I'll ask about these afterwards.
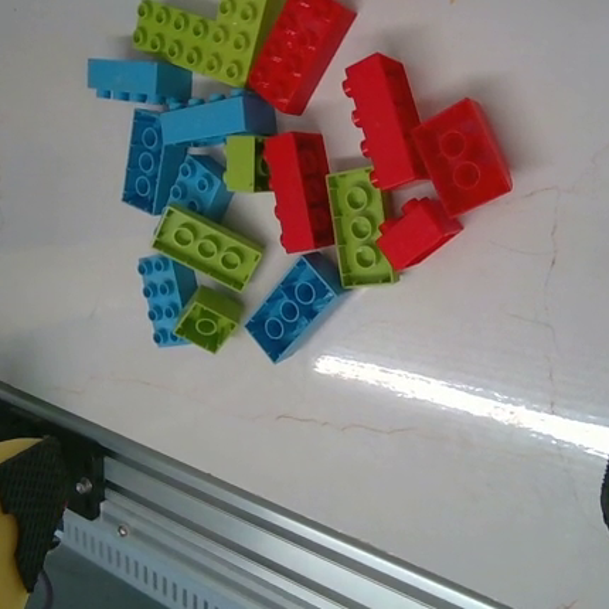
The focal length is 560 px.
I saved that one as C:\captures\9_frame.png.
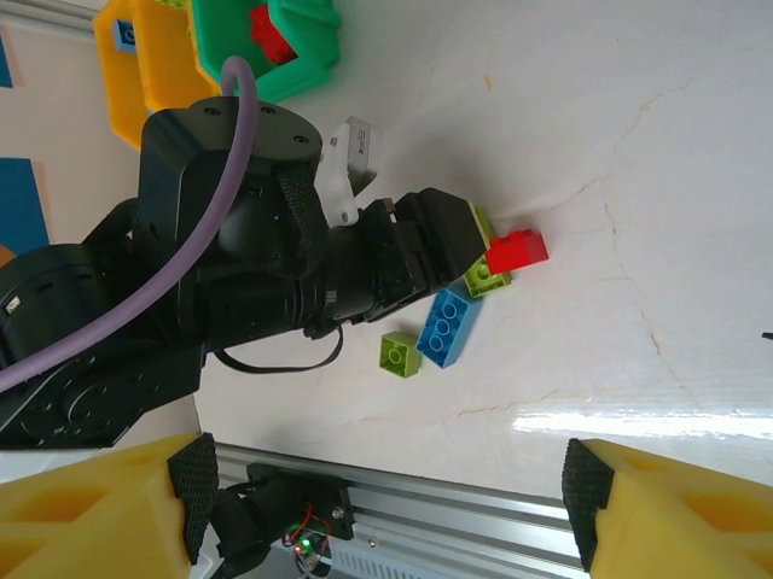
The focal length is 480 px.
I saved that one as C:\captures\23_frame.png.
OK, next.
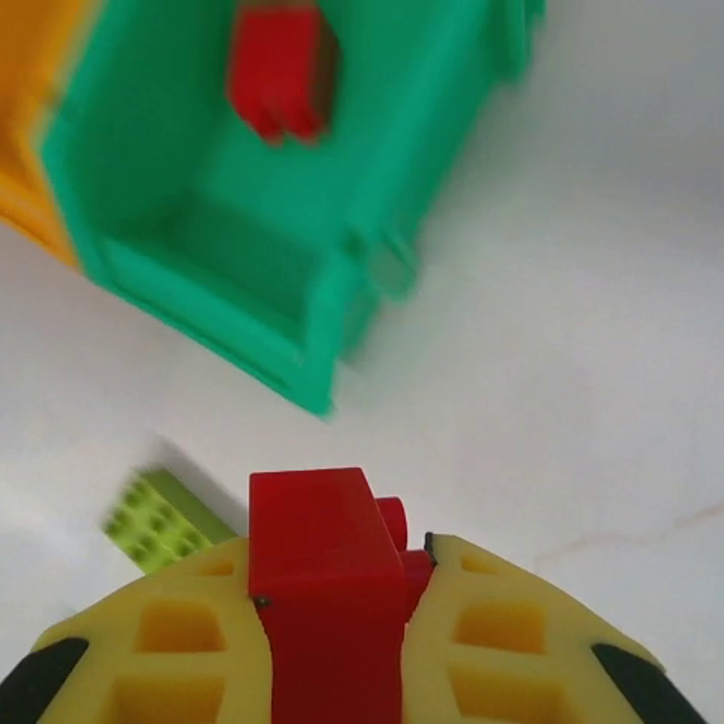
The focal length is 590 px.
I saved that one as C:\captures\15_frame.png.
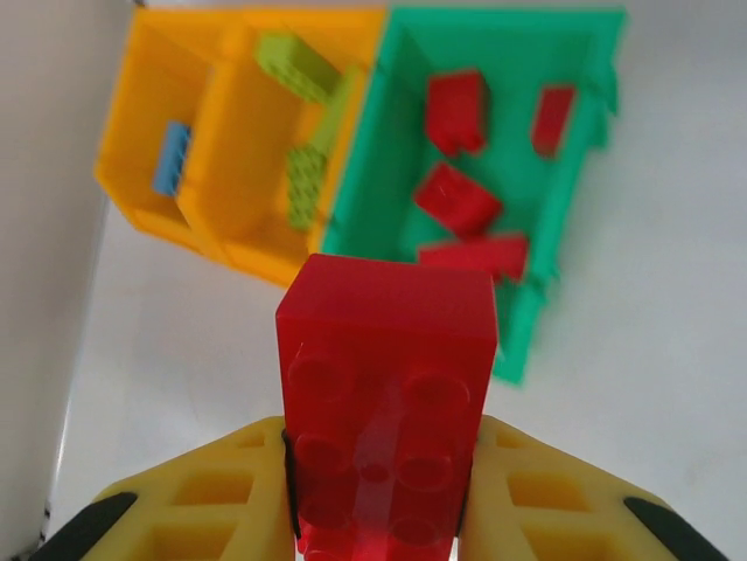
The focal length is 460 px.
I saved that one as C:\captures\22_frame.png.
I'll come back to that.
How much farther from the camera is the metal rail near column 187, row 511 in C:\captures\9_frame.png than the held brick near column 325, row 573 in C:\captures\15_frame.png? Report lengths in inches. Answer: 14.0 inches.
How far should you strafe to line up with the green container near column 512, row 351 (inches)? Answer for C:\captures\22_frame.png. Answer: 2.7 inches right.
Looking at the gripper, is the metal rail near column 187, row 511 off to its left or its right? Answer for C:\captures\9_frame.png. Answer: Left.
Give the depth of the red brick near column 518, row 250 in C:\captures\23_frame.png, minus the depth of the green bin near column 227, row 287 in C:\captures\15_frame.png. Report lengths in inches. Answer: 3.8 inches.
